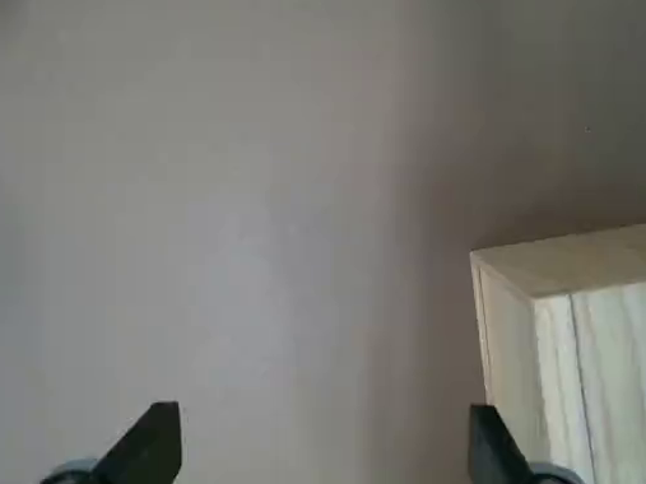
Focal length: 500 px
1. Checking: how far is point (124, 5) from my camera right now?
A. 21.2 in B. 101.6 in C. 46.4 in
A
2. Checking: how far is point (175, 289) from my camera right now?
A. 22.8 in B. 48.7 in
A
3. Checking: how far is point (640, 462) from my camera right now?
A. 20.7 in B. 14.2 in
B
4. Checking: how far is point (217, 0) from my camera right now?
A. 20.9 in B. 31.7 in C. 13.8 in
A
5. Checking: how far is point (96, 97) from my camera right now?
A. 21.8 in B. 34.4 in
A
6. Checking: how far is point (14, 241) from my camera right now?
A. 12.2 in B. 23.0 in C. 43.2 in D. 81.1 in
B
